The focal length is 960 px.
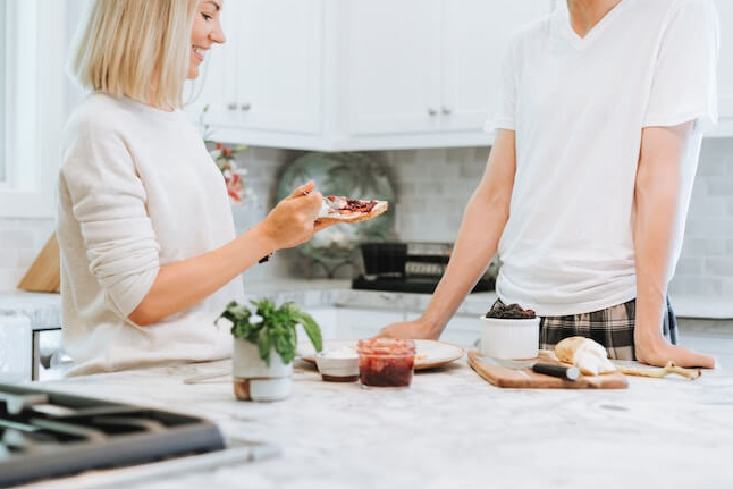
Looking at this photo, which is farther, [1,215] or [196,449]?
[1,215]

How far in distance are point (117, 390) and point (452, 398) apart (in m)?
0.49

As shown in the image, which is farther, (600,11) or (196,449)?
(600,11)

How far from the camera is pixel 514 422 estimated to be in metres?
1.23

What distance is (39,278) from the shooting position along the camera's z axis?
3136 millimetres

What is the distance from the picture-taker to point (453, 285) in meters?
2.15

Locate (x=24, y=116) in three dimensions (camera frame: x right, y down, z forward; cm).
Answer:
(-116, -44, 326)

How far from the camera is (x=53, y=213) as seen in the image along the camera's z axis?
3.26 metres

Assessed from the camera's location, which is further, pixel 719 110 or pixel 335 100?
pixel 335 100

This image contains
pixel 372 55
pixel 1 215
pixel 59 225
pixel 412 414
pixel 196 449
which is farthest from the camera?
pixel 372 55

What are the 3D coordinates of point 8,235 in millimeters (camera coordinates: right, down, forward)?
(-1193, -30, 3202)

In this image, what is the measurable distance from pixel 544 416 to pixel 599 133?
976 mm

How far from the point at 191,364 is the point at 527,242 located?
0.84 metres

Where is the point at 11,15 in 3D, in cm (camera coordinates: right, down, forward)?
(-121, -78, 328)

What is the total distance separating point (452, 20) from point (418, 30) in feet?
0.49

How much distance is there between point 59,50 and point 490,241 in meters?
1.81

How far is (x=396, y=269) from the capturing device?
3.69 meters

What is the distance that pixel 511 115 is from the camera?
2.28 m

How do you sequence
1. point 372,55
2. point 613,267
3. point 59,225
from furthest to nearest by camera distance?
point 372,55, point 613,267, point 59,225

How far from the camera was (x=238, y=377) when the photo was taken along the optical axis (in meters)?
1.34

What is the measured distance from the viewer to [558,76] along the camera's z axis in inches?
84.8

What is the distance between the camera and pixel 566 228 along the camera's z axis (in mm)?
2073

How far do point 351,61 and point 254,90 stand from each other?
0.48m
